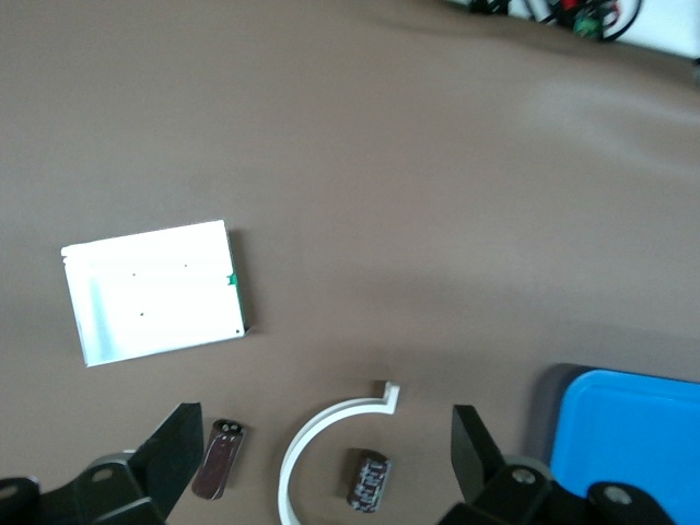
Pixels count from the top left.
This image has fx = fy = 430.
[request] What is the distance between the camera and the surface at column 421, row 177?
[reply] around 16.2 inches
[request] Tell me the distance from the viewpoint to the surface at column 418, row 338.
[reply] around 16.3 inches
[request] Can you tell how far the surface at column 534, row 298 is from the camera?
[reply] around 16.8 inches
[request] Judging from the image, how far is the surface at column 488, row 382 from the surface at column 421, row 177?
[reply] around 8.4 inches
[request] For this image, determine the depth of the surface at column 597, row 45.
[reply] around 16.9 inches
